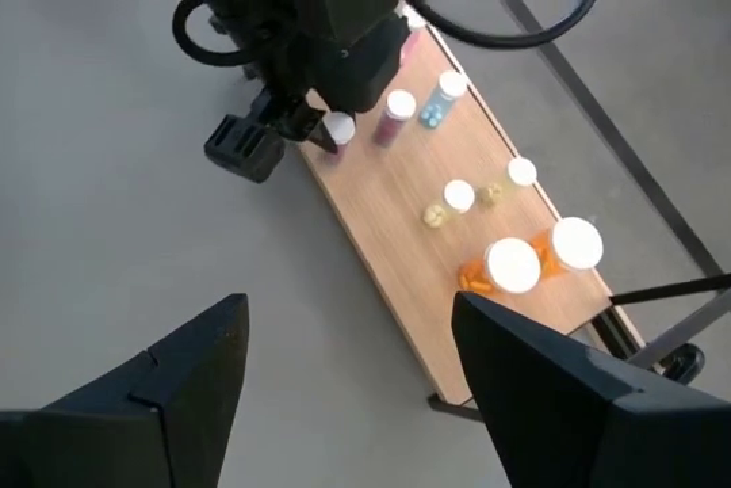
**Quick one: lateral offset from the jaws to the white cap @ [576, 239]? Measure in cm.**
20.3 right

**Would moving the gripper 28 cm in its pointing direction leave it still before the bottle @ [504, 271]? Yes or no?**
no

**In image terms, is the bottle @ [504, 271] left of the end effector? Yes or no?**
no

**How far in the gripper's pointing direction does the white cap @ [576, 239] lie beyond the fingertips? Measure in cm. Digits only.**
24.7

